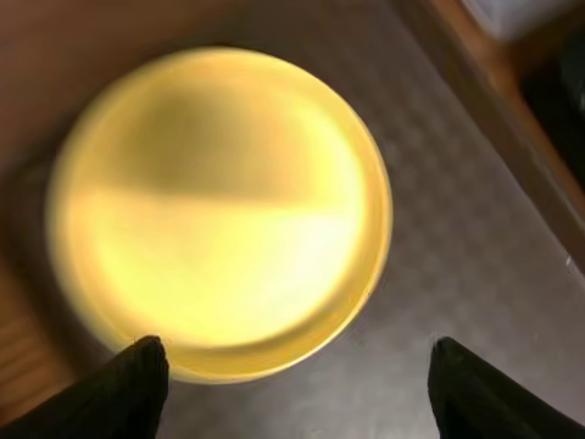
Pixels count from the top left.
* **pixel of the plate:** column 222, row 201
